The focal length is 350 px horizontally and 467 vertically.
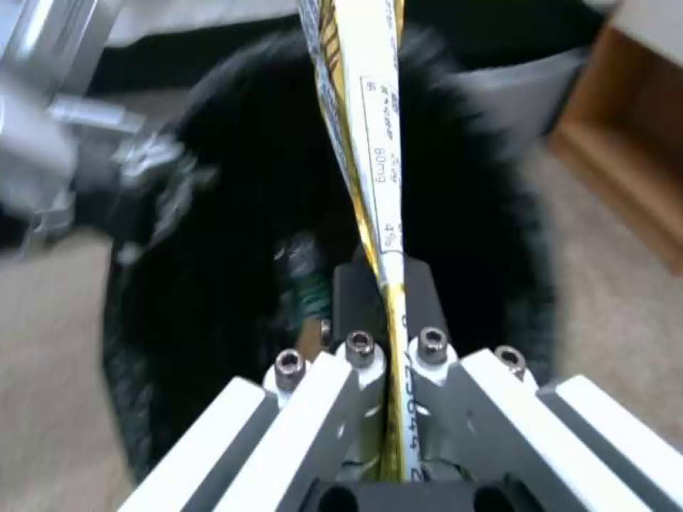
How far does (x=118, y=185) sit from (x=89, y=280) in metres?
0.50

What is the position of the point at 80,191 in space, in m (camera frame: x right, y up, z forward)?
(-0.175, 0.033, 0.229)

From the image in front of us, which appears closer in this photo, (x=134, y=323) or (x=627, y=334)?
(x=134, y=323)

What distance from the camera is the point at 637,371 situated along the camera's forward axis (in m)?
0.66

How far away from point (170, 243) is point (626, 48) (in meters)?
1.11

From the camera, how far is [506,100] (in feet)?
2.98

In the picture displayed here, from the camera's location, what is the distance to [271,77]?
0.874 feet

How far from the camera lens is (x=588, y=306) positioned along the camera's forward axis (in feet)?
2.41

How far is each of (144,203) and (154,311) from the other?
0.209 feet

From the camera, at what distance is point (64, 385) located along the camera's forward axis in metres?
0.51

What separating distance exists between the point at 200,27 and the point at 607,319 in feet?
2.86

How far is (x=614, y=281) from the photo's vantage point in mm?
784

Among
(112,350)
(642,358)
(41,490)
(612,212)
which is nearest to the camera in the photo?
(112,350)

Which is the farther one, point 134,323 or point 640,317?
point 640,317

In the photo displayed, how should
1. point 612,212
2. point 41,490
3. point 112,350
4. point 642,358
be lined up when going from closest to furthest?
1. point 112,350
2. point 41,490
3. point 642,358
4. point 612,212

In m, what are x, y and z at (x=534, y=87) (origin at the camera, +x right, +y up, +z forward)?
(0.518, 0.342, 0.922)

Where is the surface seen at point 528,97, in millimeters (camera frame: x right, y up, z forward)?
(508, 326, 932)

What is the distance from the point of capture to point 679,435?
1.943 feet

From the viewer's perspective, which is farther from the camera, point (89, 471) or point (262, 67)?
point (89, 471)

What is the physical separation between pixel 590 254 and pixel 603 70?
14.72 inches

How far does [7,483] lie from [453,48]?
0.95 meters

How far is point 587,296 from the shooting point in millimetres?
750

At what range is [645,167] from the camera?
900 mm
